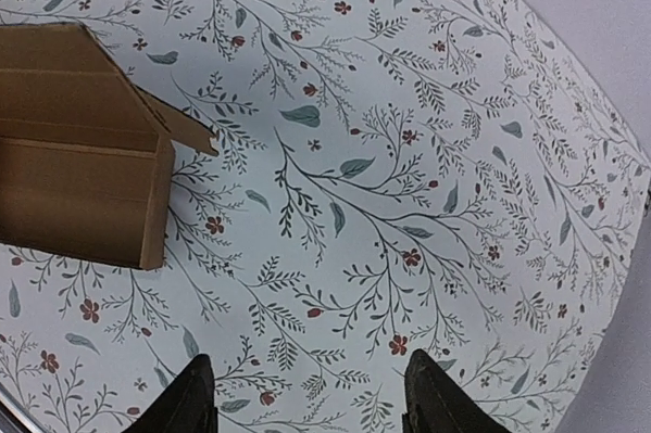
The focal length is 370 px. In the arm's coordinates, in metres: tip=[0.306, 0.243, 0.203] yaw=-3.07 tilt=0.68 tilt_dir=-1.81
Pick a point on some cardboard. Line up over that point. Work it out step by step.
Cardboard: at (65, 154)
Going straight down, the gripper lands at: (250, 300)
Gap right in the picture ≈ -0.156 m
Gap up in the picture ≈ 0.110 m
Picture right, in the arm's axes = (cos(yaw), sin(yaw)) = (cos(-3.07), sin(-3.07)) = (-0.997, -0.072)
Picture up, in the arm's axes = (-sin(yaw), cos(yaw)) = (0.072, -0.997)
Move = gap right * picture right + gap up * picture up = -0.156 * (-0.997, -0.072) + 0.110 * (0.072, -0.997) = (0.163, -0.098) m
New position = tip + move = (0.306, 0.243) + (0.163, -0.098) = (0.469, 0.145) m
Length of the move = sqrt(0.163^2 + (-0.098)^2) = 0.190 m
Lined up to begin with (within 0.02 m)? 0.190 >= 0.02, so no
